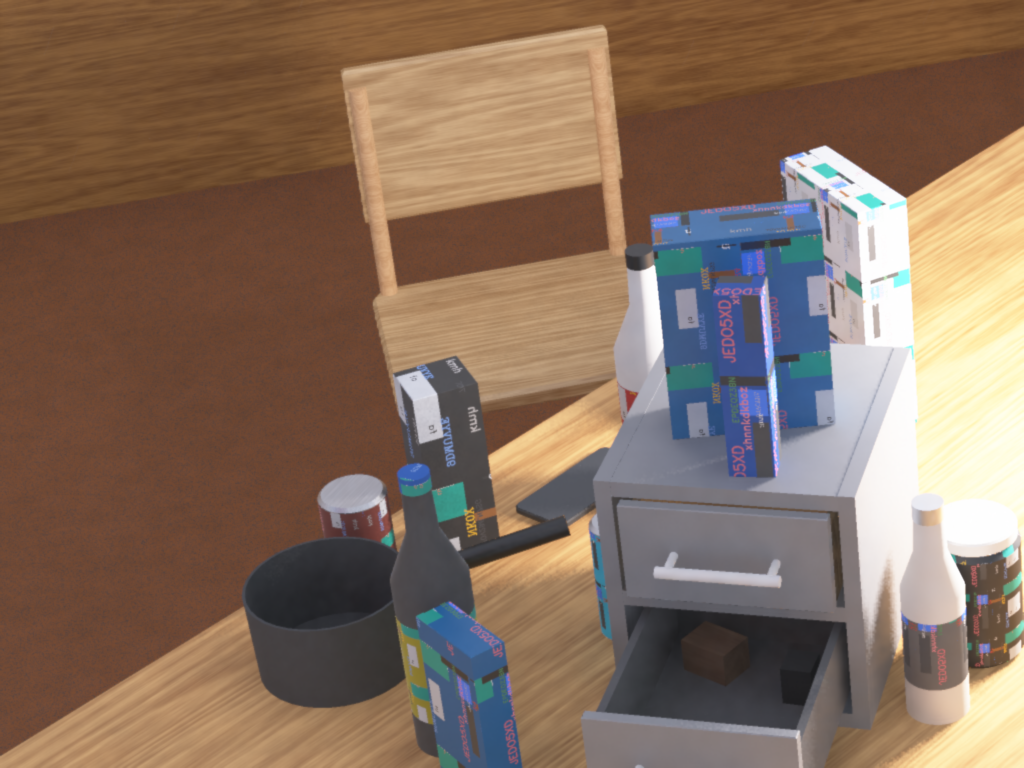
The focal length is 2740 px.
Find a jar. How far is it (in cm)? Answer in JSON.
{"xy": [988, 578], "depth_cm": 260.2}
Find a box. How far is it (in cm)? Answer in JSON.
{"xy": [793, 305], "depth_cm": 252.4}
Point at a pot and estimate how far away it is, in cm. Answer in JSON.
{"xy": [339, 597], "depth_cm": 286.1}
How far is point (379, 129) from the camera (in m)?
4.303
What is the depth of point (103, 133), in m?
5.901
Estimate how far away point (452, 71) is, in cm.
427.5
